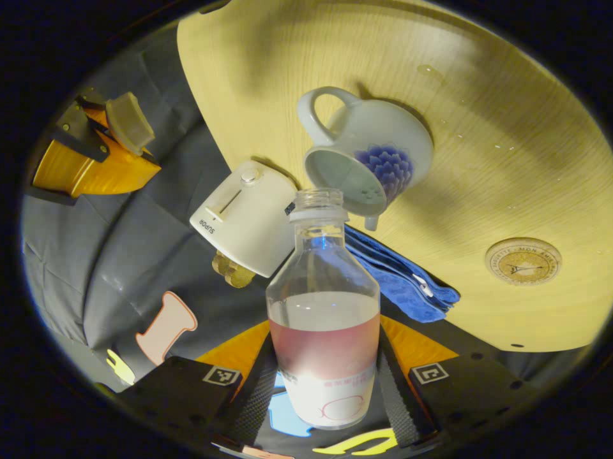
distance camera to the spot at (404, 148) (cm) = 11.9
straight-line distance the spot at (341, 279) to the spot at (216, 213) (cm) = 23.3
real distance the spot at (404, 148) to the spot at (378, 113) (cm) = 3.5
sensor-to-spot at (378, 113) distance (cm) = 11.6
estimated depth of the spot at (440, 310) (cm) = 31.0
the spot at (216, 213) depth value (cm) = 26.8
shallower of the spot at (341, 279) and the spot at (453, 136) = spot at (341, 279)
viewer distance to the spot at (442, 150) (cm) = 13.5
